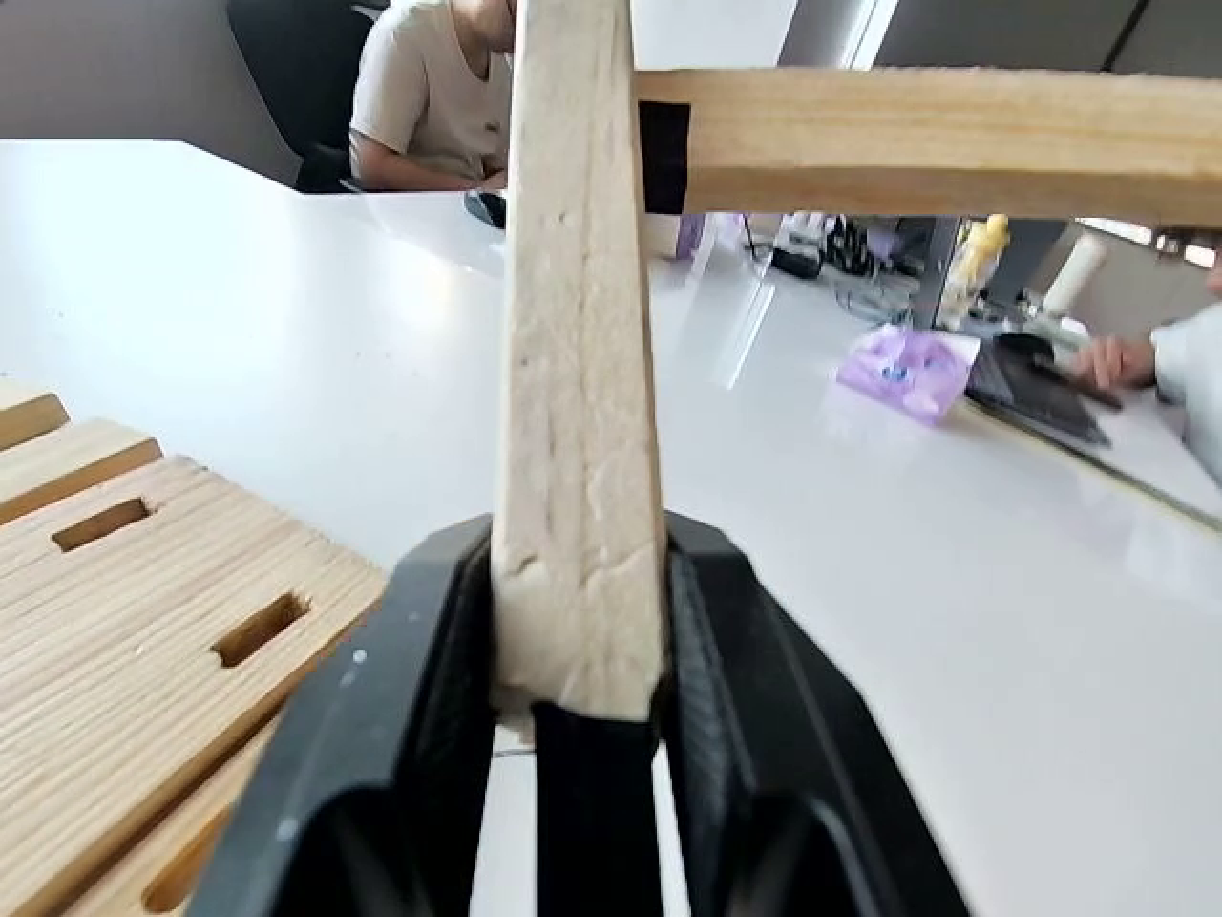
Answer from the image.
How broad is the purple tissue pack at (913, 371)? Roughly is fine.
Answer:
Looks like 9 cm.
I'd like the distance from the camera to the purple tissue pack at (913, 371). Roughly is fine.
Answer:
Roughly 62 cm from the viewpoint.
